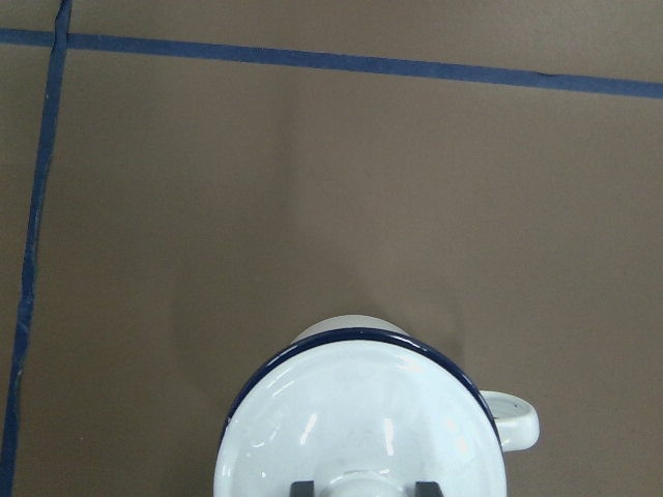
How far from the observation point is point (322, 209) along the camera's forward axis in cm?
29.3

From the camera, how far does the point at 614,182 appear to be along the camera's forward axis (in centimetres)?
29.0

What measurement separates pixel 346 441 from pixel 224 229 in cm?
16.5

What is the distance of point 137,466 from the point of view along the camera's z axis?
29.0 centimetres

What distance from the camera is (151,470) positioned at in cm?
29.0

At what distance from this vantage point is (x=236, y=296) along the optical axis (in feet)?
0.960

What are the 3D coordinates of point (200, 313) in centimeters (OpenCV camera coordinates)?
(-8.0, 3.8, 29.3)

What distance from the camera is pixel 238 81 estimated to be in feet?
0.973

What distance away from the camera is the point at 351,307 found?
291mm

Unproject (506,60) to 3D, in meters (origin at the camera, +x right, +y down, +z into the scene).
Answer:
(0.106, -0.117, 0.294)

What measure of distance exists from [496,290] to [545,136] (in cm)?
9.8

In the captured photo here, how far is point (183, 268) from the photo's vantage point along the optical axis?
0.294 meters

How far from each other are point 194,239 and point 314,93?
4.56 inches

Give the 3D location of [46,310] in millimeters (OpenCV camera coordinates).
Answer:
(-175, 36, 295)

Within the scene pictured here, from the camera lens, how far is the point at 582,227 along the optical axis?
0.950 ft

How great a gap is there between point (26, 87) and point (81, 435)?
0.218 meters

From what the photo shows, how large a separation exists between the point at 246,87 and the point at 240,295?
12.8cm

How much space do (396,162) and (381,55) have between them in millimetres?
66
